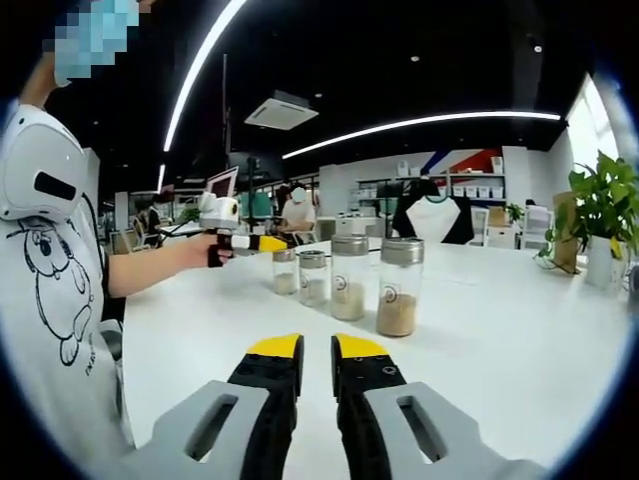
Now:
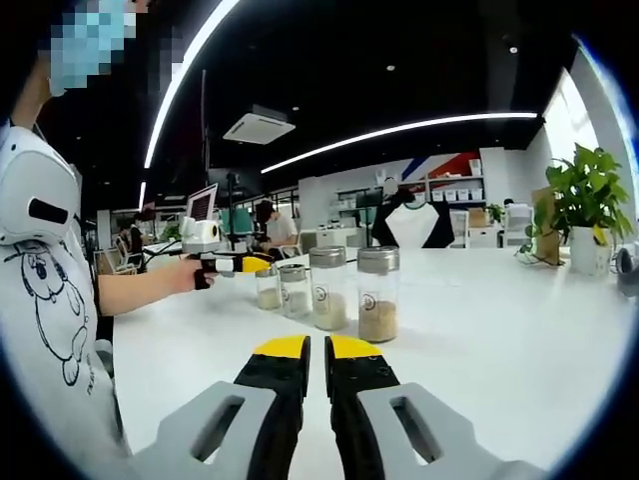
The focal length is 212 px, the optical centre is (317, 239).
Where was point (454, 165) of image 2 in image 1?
[477, 161]
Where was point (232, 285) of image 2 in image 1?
[247, 267]
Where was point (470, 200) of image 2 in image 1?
[491, 198]
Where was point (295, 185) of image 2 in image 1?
[315, 172]
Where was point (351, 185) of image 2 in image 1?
[373, 175]
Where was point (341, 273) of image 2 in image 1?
[363, 262]
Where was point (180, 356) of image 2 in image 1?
[190, 339]
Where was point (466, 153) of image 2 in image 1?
[489, 150]
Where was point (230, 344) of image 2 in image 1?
[243, 329]
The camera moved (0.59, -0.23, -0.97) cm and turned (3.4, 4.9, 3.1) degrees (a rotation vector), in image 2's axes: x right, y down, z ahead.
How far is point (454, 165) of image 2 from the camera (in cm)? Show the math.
In image 1: (477, 161)
Lens distortion: too large to triangulate
Depth by eye ≈ 400.8 cm
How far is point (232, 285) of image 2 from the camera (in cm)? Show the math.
In image 1: (247, 267)
Lens distortion: too large to triangulate
Depth by eye ≈ 57.9 cm
